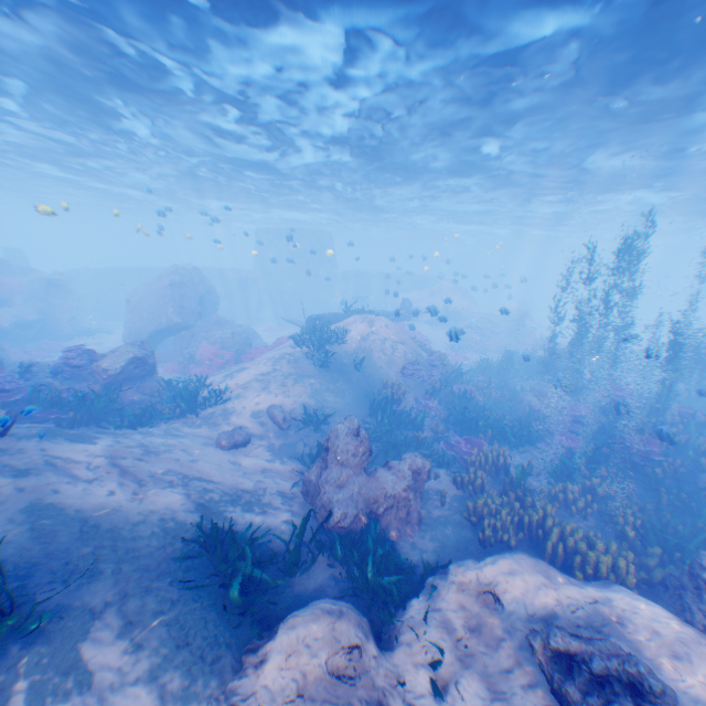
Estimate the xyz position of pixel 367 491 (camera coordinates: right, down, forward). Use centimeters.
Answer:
(35, 322, 820)

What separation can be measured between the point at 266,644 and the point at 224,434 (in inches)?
281

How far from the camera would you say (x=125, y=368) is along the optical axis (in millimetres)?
13273

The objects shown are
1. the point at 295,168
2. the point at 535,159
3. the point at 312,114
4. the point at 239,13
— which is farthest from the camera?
the point at 295,168

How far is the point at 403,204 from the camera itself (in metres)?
33.3

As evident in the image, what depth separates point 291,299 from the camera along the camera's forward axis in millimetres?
40375

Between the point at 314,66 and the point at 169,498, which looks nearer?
the point at 169,498

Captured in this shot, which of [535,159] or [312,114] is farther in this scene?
[535,159]

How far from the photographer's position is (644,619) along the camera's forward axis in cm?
557

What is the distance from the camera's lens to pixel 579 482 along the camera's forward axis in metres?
9.93

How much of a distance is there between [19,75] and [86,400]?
13736mm

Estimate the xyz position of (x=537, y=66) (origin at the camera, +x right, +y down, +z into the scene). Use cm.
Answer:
(597, -926, 1141)

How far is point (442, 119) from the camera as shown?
15.5m

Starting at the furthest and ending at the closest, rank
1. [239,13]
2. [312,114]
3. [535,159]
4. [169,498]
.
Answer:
[535,159], [312,114], [239,13], [169,498]

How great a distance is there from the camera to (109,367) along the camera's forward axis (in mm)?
12828

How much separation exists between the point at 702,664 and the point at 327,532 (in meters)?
6.19

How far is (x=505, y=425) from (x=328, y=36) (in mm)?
14045

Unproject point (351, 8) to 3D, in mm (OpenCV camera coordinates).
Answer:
(-44, -9163, 9383)

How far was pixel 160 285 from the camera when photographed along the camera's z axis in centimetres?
2333

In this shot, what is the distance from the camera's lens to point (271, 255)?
42.6 metres

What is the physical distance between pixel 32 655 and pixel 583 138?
23503 millimetres

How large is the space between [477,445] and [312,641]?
26.1 ft

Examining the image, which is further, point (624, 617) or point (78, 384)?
point (78, 384)
